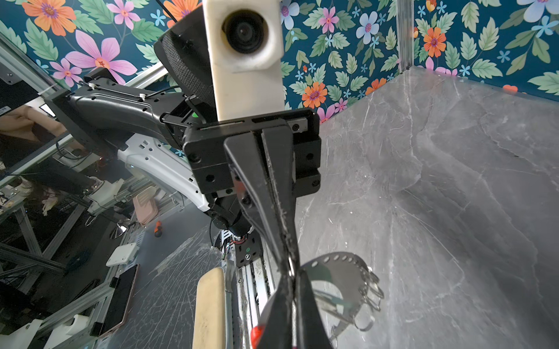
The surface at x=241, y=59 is 0.388 m above the table.
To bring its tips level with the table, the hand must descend 0.314 m.
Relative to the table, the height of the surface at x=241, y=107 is 0.358 m.
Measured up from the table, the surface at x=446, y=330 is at 0.000 m.
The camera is 0.408 m above the table.
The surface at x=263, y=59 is 0.383 m above the table.
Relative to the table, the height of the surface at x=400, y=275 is 0.000 m.
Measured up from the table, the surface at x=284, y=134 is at 0.340 m.
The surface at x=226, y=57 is 0.392 m above the table.
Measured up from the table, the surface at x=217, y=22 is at 0.406 m.
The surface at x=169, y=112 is 0.354 m above the table.
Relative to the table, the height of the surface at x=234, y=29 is 0.400 m.
